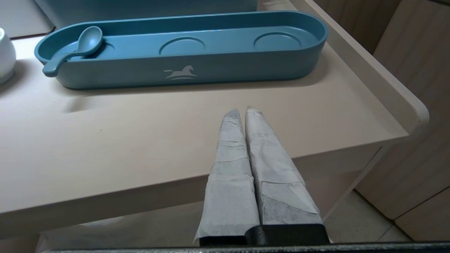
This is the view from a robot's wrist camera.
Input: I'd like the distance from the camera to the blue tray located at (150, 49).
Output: Roughly 347 mm.
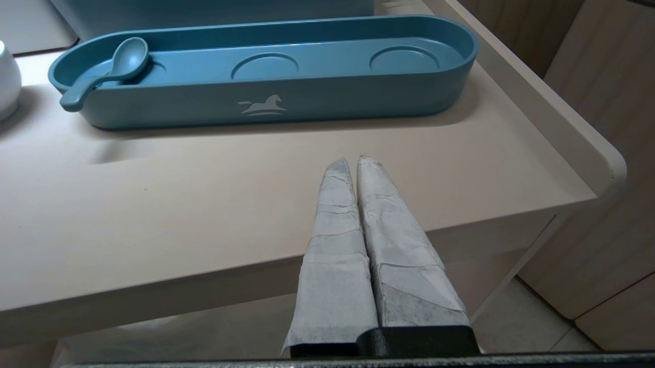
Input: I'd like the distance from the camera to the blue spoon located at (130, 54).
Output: Roughly 356 mm.
